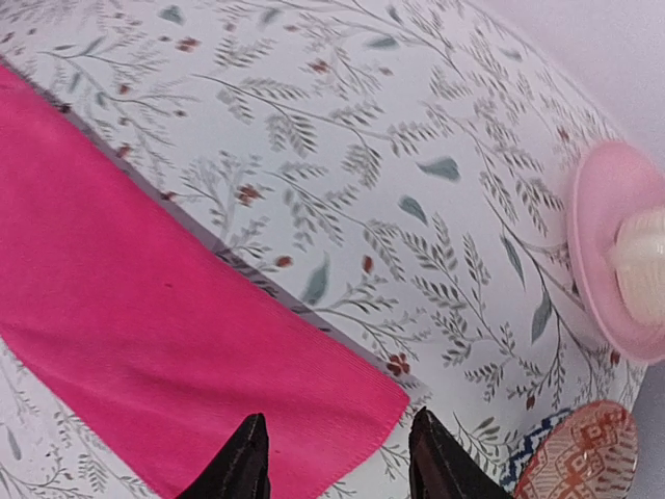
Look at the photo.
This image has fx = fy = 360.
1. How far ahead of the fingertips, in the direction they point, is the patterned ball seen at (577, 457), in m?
0.038m ahead.
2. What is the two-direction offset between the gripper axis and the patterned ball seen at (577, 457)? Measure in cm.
Shift 17.5cm right and 12.9cm down.
